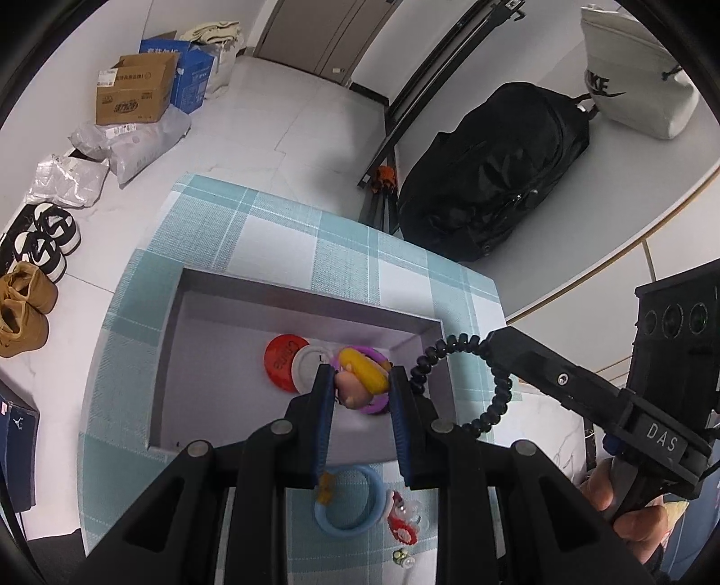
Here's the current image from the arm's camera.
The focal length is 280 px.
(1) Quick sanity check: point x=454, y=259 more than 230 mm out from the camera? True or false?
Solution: true
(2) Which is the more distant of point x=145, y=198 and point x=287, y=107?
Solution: Point x=287, y=107 is deeper.
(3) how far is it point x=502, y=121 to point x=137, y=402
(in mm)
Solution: Approximately 591 mm.
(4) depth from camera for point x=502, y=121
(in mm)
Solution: 353 mm or so.
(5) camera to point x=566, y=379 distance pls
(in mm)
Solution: I'd estimate 92 mm.
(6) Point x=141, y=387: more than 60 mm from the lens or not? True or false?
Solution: true
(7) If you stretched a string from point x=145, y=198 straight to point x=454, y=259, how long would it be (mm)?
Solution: That's roughly 862 mm.
